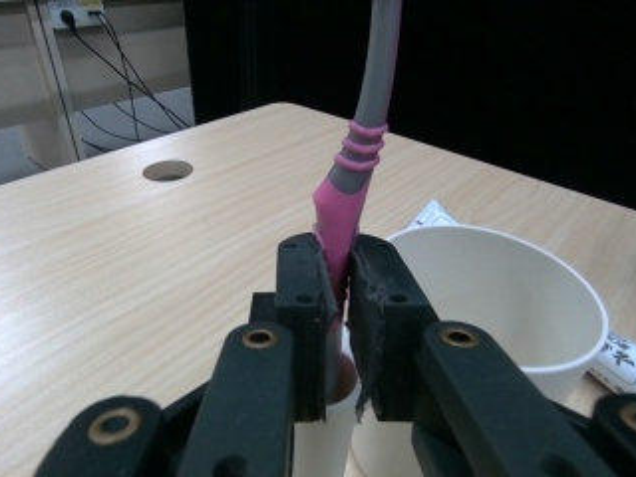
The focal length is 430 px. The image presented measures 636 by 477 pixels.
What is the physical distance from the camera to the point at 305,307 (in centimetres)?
7.5

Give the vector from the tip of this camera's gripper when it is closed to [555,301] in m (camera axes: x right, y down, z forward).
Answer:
(0.084, 0.016, 0.050)

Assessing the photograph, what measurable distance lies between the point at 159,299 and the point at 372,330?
0.221 metres

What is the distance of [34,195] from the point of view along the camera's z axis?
0.366 metres

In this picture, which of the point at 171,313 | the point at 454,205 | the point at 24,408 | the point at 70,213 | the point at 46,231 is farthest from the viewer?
the point at 454,205

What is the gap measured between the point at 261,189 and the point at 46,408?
9.76 inches

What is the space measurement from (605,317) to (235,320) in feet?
0.610

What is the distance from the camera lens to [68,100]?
1.405 m

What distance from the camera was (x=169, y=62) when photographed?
5.338ft

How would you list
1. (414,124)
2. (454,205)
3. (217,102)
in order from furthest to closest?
(217,102) > (414,124) > (454,205)

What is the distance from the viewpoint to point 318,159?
0.461m

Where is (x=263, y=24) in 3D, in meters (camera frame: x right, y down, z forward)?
(-0.158, -0.614, 1.228)

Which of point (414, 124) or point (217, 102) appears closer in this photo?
point (414, 124)

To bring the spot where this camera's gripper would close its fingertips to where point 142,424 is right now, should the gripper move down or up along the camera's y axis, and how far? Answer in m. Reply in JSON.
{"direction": "down", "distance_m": 0.017}

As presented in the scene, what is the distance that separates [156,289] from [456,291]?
0.615ft

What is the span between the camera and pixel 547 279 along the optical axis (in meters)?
0.167

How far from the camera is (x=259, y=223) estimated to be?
0.351 m

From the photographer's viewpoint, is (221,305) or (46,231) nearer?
(221,305)

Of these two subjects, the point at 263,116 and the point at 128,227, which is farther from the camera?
the point at 263,116

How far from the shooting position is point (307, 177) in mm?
424

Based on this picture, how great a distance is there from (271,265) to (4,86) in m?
1.400

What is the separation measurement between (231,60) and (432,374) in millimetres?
1441

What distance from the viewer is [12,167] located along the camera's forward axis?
1.778 meters

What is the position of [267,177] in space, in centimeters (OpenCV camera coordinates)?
(-5.0, -5.9, 42.0)

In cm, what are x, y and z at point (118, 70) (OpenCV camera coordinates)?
(-70.9, -59.7, 149.3)

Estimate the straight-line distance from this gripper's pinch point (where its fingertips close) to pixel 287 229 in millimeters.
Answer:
234

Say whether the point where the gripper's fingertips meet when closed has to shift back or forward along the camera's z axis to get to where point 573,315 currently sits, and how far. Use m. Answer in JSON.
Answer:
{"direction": "forward", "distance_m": 0.041}
